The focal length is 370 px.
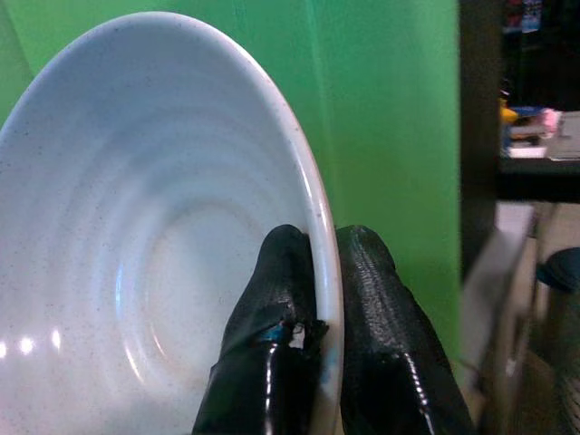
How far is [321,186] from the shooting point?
0.070m

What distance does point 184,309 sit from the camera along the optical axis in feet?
0.453

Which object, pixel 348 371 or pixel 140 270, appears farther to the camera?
pixel 140 270

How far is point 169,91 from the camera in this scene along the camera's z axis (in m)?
0.121

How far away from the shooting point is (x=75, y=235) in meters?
0.150

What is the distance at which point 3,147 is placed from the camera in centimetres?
13.8

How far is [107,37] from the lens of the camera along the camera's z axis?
11.4cm

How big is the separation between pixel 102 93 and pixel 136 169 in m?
0.029

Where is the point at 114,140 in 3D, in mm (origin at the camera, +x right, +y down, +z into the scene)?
(-68, -29, 141)

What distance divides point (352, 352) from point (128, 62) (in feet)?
0.371

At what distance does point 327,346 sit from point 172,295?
0.312 ft

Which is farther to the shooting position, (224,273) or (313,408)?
(224,273)

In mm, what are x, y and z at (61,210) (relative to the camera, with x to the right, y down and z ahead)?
(-94, -2, 148)

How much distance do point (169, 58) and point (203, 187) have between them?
0.045m

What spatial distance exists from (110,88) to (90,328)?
9.4 cm

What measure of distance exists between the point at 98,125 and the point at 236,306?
0.106 metres

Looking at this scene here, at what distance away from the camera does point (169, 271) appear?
14.2cm

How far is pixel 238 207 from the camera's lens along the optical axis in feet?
0.410

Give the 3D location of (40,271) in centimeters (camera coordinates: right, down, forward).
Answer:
(-10.3, 2.3, 15.0)

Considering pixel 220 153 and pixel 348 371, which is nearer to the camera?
pixel 348 371

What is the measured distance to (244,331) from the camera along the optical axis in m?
0.063
